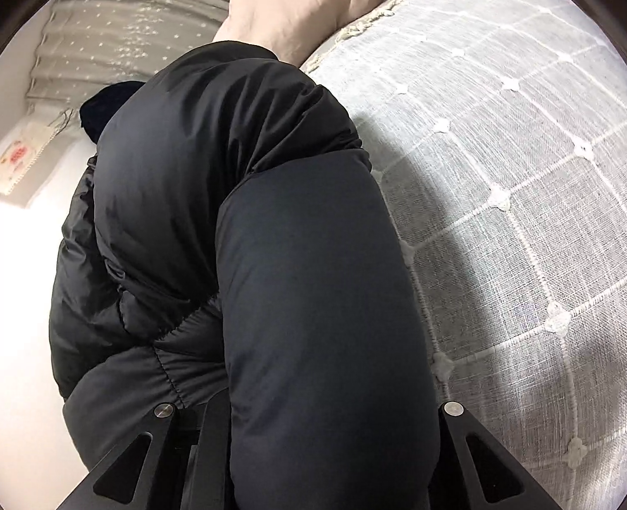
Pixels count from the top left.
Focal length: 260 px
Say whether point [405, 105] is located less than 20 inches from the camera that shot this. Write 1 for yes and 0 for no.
1

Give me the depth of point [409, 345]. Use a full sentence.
Point [409, 345] sits 66 millimeters from the camera.

